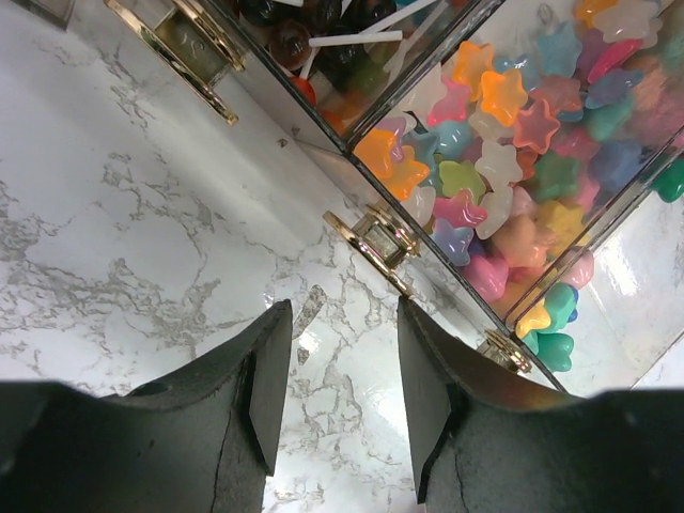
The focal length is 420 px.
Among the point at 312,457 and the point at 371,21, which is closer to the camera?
the point at 371,21

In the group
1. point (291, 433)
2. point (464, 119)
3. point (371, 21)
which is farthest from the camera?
point (291, 433)

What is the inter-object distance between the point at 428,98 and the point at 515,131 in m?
0.041

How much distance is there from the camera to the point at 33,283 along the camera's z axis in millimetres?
145

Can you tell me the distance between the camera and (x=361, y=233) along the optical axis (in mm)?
136

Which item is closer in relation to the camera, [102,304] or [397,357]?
[102,304]

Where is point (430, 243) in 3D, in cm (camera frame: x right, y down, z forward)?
(2.7, -0.5, 13.9)

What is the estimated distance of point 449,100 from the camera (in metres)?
0.157

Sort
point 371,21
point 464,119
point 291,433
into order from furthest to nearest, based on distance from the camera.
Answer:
point 291,433 > point 464,119 > point 371,21

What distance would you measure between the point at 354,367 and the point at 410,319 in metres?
0.085

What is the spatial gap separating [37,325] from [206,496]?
122mm

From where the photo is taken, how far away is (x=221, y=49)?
0.106 m

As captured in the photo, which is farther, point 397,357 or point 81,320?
point 397,357

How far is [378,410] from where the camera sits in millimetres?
212

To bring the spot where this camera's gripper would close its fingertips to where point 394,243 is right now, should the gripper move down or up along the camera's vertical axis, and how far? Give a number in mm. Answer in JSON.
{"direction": "up", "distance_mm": 24}

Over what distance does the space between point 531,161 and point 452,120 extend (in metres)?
0.039

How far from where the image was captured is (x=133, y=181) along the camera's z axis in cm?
14.5

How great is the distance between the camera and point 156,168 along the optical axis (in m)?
0.146

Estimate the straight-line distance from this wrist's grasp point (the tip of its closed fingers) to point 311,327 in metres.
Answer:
0.040

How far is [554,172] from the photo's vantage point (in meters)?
0.175

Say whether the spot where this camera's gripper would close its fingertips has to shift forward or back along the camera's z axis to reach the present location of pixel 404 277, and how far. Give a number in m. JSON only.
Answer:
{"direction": "forward", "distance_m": 0.043}

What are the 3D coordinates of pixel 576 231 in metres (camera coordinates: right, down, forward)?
(0.098, -0.012, 0.178)

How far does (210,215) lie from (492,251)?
0.112 meters

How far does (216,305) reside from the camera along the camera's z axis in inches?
6.62

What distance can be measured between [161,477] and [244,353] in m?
0.042

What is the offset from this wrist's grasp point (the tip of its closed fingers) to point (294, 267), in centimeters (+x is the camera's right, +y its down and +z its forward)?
(-2.0, -1.5, 2.4)

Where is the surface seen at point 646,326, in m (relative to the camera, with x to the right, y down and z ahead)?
(0.186, 0.043, 0.259)
